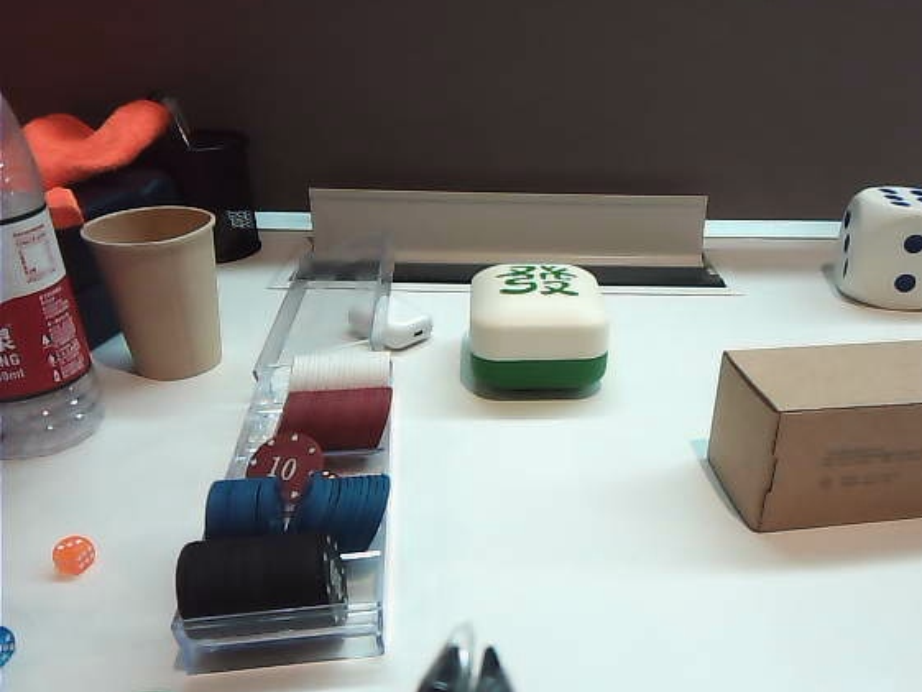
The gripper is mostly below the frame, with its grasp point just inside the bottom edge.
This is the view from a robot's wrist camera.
(1) to reach the paper cup do the jaws go right?
Solution: no
(2) Is the gripper to the left of the bottle in the image?
Solution: no
(3) Quick check: fingertips to the paper cup, along the approach axis, how far?
Solution: 0.350 meters
(4) how much further forward from fingertips to the bottle
Solution: 0.275 meters
(5) How far left or right should I steer the arm to line up with the box at (857, 433)?
Solution: 0.153 meters right
